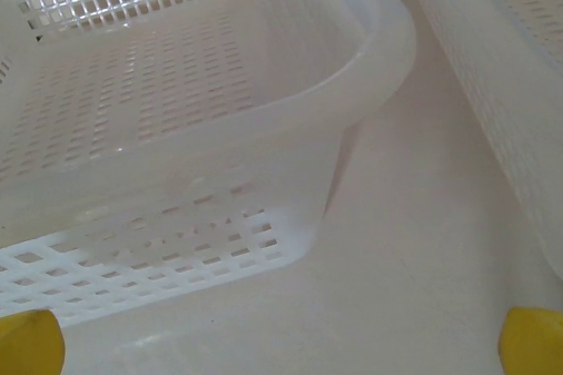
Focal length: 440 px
- fingers to the white basket seen at x=146, y=73 how far
Answer in inches.
= 10.6
